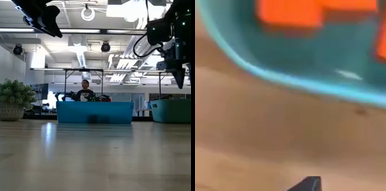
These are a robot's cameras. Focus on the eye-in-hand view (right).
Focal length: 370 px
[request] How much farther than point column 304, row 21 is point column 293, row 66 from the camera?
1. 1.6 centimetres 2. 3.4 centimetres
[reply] 2
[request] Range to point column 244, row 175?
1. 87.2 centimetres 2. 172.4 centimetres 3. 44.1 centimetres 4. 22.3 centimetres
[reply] 4
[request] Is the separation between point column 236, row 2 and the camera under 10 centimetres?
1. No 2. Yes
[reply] 1
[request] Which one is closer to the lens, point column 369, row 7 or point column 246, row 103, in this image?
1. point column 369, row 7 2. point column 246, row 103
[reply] 1
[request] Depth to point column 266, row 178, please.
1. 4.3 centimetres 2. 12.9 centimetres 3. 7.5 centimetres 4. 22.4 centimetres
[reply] 4
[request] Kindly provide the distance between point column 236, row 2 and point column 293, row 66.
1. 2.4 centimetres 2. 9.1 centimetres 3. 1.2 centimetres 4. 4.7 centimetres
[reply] 4
